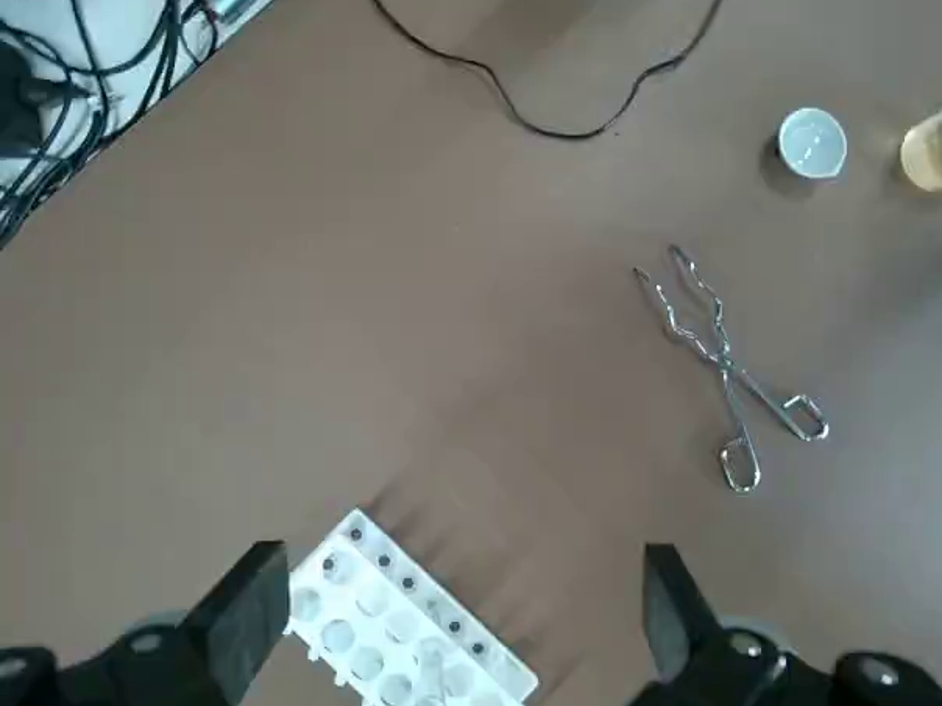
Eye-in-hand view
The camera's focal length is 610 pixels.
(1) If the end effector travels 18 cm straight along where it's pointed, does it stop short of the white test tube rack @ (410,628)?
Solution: yes
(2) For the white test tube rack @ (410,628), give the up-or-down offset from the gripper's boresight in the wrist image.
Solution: Nudge it 17.6 cm down.
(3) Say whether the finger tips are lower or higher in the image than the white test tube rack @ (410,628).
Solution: The finger tips are higher in the image.
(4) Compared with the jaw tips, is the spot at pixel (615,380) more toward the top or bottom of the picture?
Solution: The spot at pixel (615,380) is nearer the top of the picture than the jaw tips.
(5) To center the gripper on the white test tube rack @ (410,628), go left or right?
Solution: Left, I think.
